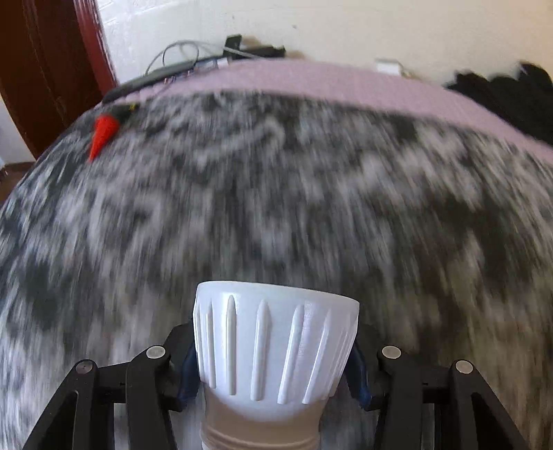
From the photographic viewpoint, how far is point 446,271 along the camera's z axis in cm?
11.6

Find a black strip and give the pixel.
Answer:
[194, 66]

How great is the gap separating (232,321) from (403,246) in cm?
12.2

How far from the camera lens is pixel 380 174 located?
0.169 meters

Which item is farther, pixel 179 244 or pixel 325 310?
pixel 179 244

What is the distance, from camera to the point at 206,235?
14.0 cm

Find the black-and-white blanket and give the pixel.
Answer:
(277, 194)

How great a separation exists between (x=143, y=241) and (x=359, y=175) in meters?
0.175

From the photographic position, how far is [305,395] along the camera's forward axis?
64 mm

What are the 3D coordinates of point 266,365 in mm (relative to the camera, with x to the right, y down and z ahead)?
(-1, 44, 64)

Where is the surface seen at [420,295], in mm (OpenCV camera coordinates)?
(93, 39, 109)

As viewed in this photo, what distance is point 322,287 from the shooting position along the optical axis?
118 millimetres

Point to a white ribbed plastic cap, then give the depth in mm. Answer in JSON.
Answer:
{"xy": [273, 343], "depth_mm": 64}

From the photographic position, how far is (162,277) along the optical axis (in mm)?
123

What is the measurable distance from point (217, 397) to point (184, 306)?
5.7cm

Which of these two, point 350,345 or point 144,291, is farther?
point 144,291

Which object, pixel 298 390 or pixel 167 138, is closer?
pixel 298 390

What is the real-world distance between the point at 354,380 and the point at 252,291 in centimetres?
5.7

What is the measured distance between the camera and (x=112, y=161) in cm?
20.5

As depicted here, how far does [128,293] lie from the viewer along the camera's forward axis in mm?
117
